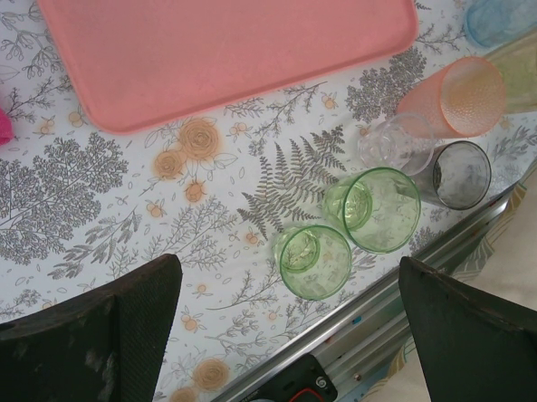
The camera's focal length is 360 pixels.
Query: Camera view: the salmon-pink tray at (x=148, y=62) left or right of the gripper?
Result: left
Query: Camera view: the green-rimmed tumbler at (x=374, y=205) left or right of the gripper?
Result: right
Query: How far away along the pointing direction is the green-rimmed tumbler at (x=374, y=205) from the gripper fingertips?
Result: approx. 16.6 centimetres
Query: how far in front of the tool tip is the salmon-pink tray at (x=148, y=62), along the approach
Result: approx. 26.7 centimetres
